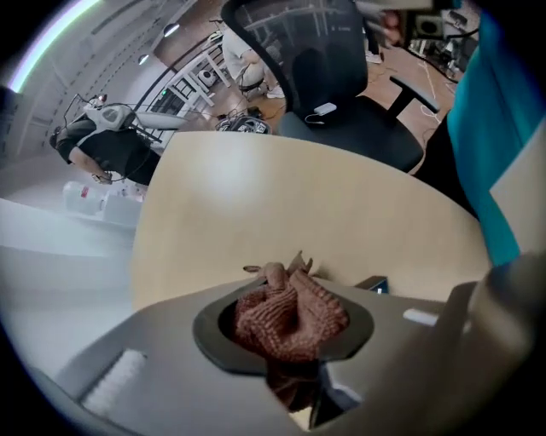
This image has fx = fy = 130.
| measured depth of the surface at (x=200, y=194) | 0.215m |
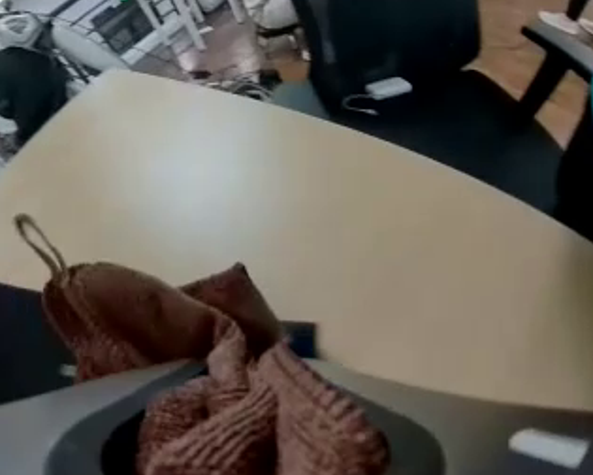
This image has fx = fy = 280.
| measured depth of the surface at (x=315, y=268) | 0.157m |
